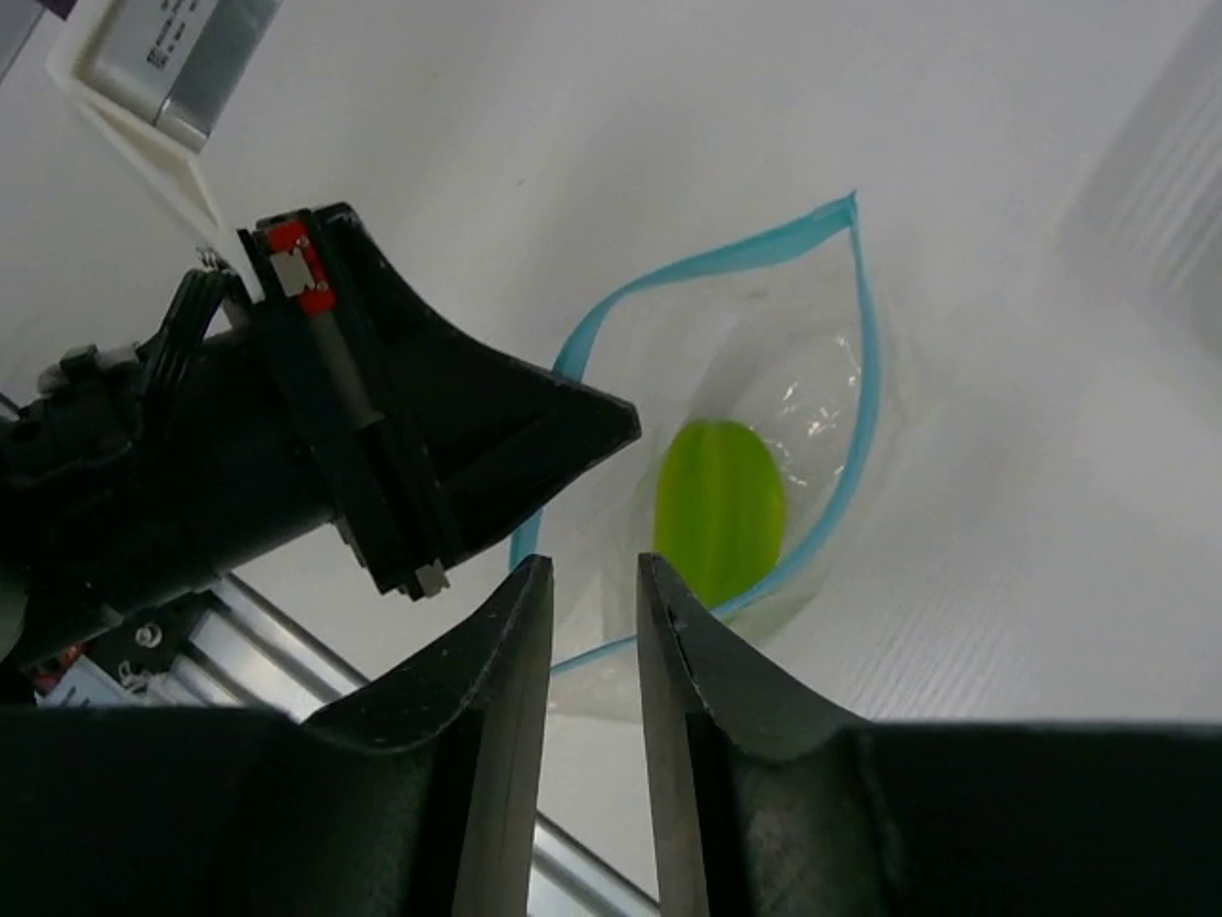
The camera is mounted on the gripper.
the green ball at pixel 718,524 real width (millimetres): 60
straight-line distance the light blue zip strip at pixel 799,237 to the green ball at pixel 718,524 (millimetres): 160
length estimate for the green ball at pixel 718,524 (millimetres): 87
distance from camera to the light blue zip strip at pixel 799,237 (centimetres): 38.3
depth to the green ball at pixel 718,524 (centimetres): 32.9
